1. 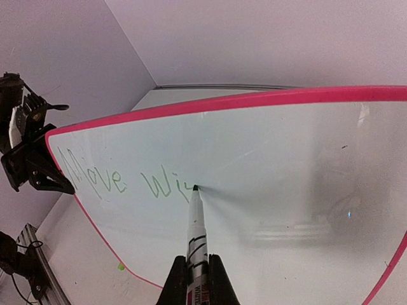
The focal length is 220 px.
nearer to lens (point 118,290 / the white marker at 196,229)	The white marker at 196,229.
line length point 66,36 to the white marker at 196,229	0.766 metres.
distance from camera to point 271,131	0.097 metres.
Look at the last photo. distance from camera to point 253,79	0.617 metres.
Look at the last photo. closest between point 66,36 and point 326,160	Point 326,160.
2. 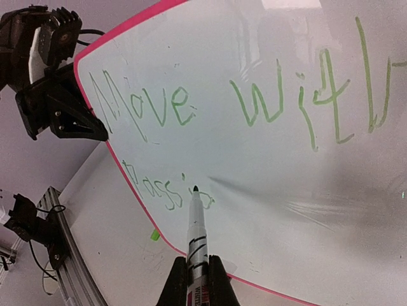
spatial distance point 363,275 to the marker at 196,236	0.130 metres.
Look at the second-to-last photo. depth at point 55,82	0.578 metres.
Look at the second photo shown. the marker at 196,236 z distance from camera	0.105 metres.
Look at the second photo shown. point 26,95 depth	0.171 metres.
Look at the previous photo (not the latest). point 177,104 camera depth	0.116 metres.
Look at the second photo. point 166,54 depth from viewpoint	0.107 metres.
